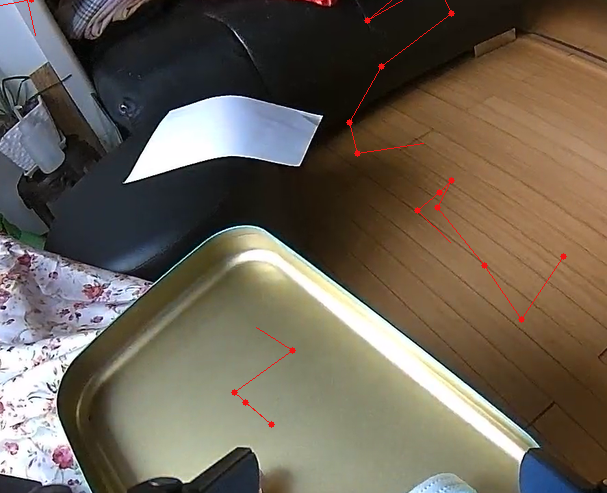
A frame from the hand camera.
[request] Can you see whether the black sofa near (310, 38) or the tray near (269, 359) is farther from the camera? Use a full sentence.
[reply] Checking the black sofa near (310, 38) against the tray near (269, 359), the farther from the camera turns out to be the black sofa.
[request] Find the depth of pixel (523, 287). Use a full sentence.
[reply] The camera depth at pixel (523, 287) is 68.0cm.
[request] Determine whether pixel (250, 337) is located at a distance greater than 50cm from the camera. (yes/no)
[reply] no
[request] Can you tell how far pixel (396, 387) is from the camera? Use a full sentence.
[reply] Measured from the camera, pixel (396, 387) is 26.9cm away.
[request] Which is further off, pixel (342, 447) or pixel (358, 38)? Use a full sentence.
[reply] Ranking pixel (342, 447) and pixel (358, 38) by depth, the farther comes out as pixel (358, 38).
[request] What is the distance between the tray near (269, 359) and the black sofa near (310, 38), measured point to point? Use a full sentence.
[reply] In the real scene, the tray near (269, 359) and the black sofa near (310, 38) are separated by 71.2cm, point to point.
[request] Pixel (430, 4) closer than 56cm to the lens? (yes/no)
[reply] no
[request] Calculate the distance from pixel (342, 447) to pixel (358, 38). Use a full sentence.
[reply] From pixel (342, 447) to pixel (358, 38) it is 82.6cm.
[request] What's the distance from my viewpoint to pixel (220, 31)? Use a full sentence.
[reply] The camera is separated from pixel (220, 31) by 85.1cm.
